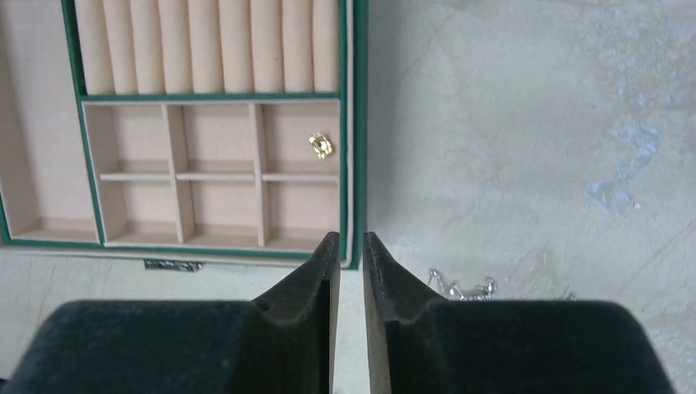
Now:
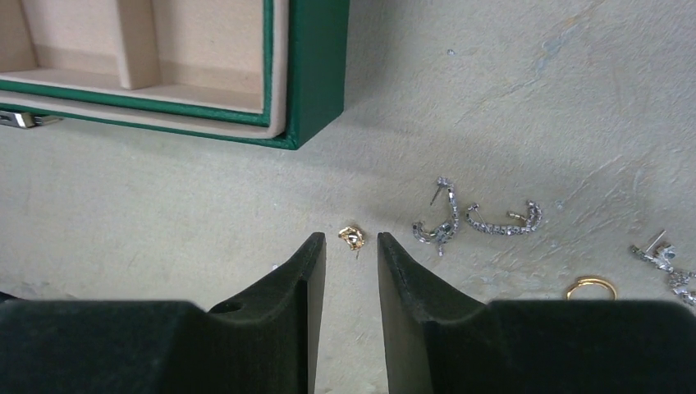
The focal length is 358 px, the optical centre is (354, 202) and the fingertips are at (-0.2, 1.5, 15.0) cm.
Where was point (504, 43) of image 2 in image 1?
[455, 192]
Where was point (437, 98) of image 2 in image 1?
[422, 223]
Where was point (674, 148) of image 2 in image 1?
[559, 239]
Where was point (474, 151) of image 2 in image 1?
[449, 251]
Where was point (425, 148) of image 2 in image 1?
[419, 252]
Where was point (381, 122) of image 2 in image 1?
[391, 240]
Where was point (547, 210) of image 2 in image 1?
[498, 282]
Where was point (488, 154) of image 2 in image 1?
[458, 252]
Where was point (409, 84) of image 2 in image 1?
[405, 217]
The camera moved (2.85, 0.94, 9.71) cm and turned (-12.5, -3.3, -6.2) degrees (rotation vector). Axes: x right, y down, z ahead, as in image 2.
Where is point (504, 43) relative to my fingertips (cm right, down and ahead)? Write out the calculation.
Match in image 1: (455, 192)
Lens distortion: small
Corrected for the turn = (455, 192) rotated by (12.5, 3.3, 6.2) degrees = (486, 124)
Shift in y = 124 − 43 = 81 px
Pixels from centre = 124 − 202 = -78 px
Depth = (focal length × move down − pixels from centre × move ahead) / shift = (358 × 0.94 − (-78) × 9.71) / 81 = (336.52 − (-757.38)) / 81 = 1093.9 / 81 = 13.5 cm
Right of the camera = (x − centre x) × depth / focal length = (504 − 354) × 13.5 / 358 = 5.7 cm
Down from the camera = (y − centre y) × depth / focal length = (43 − 202) × 13.5 / 358 = -6.0 cm
Offset = (right, down, depth) − fingertips = (5.7, -6.0, 13.5) − (-0.2, 1.5, 15.0) = (5.9, -7.5, -1.5) cm
Between the fingers? no
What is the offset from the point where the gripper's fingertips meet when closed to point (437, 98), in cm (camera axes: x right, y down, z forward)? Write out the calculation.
Match in image 1: (422, 223)
Lens distortion: small
Corrected for the turn = (422, 223) rotated by (12.5, 3.3, 6.2) degrees = (446, 153)
Shift in y = 153 − 98 = 55 px
Pixels from centre = 153 − 202 = -49 px
Depth = (focal length × move down − pixels from centre × move ahead) / shift = (358 × 0.94 − (-49) × 9.71) / 55 = (336.52 − (-475.79)) / 55 = 812.31 / 55 = 14.8 cm
Right of the camera = (x − centre x) × depth / focal length = (437 − 354) × 14.8 / 358 = 3.4 cm
Down from the camera = (y − centre y) × depth / focal length = (98 − 202) × 14.8 / 358 = -4.3 cm
Offset = (right, down, depth) − fingertips = (3.4, -4.3, 14.8) − (-0.2, 1.5, 15.0) = (3.6, -5.8, -0.2) cm
Between the fingers? no
